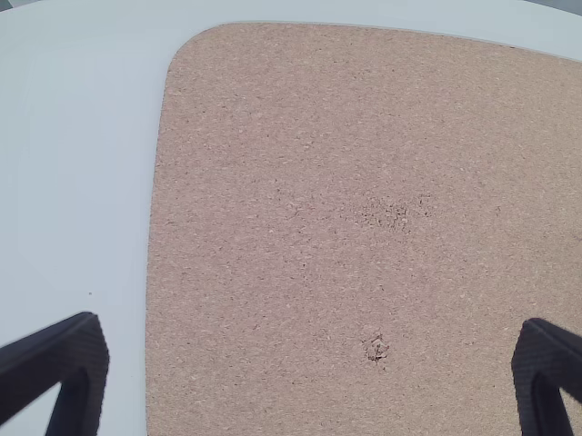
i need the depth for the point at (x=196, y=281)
252 mm
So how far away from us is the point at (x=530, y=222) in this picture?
268 mm
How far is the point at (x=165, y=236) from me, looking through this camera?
256 mm
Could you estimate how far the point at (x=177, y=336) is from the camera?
246 mm
